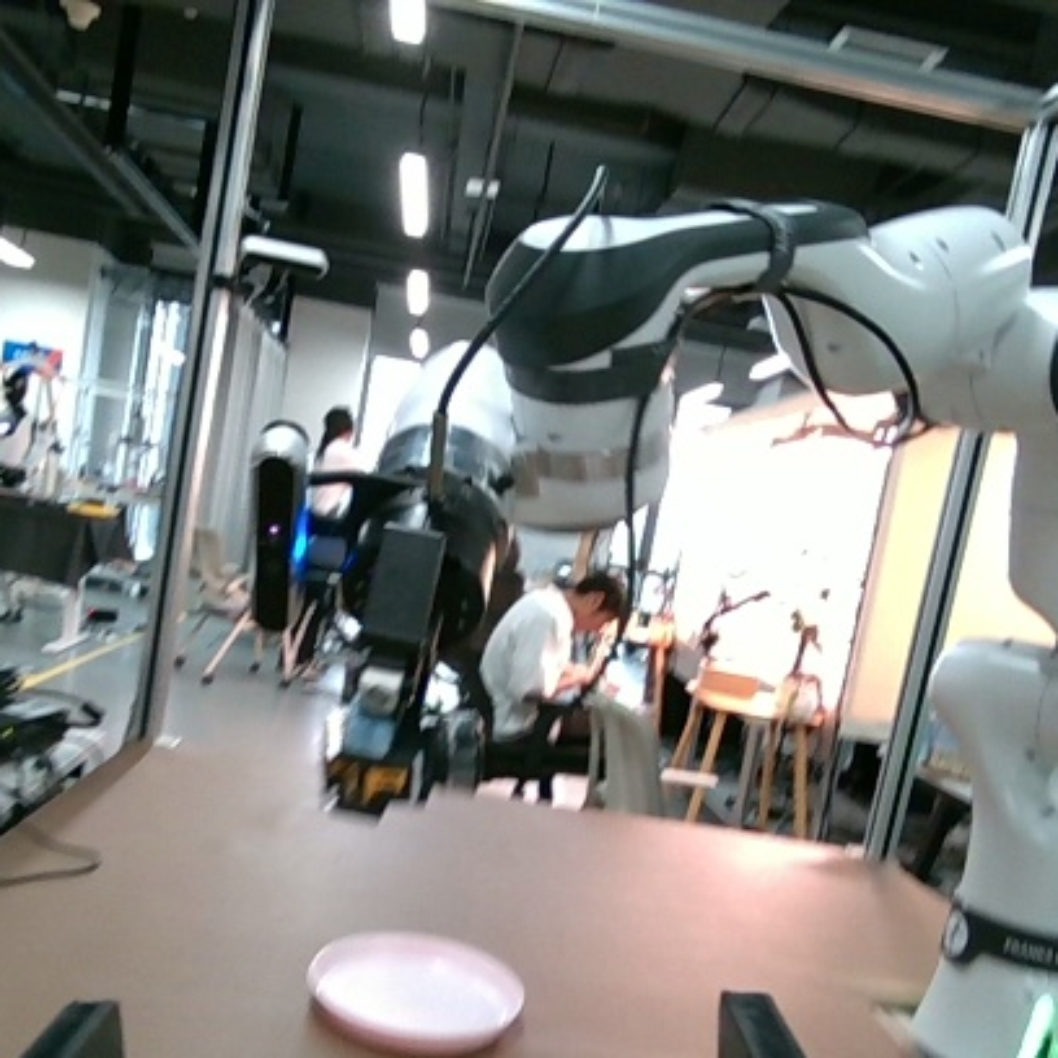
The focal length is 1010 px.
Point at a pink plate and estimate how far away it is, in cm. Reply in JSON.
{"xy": [405, 991], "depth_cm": 86.5}
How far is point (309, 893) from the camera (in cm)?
107.2
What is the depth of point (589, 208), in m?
0.554
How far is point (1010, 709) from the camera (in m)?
0.887
